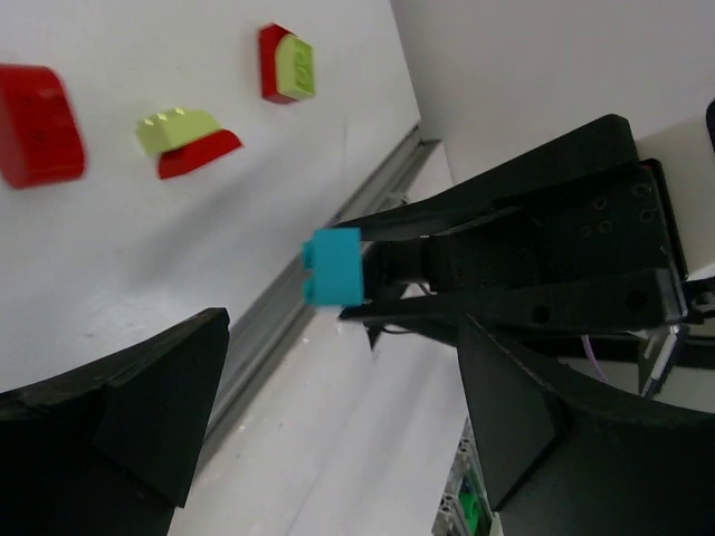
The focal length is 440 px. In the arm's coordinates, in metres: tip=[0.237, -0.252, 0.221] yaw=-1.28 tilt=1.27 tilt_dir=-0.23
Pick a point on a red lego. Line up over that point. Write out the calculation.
Red lego: pixel (40, 142)
Going straight down, the gripper lands at: (52, 315)
Gap right in the picture ≈ -0.029 m
Gap up in the picture ≈ 0.089 m
Picture right, in the arm's axes = (cos(yaw), sin(yaw)) = (cos(-1.28), sin(-1.28)) = (0.287, -0.958)
Picture up, in the arm's axes = (-sin(yaw), cos(yaw)) = (0.958, 0.287)
Move = gap right · picture right + gap up · picture up = -0.029 · (0.287, -0.958) + 0.089 · (0.958, 0.287) = (0.077, 0.053) m
Goal = tip + move = (0.237, -0.252) + (0.077, 0.053) = (0.314, -0.199) m
Length of the move = √(0.077² + 0.053²) = 0.093 m
Lined up already (within 0.02 m)? 0.093 ≥ 0.02, so no
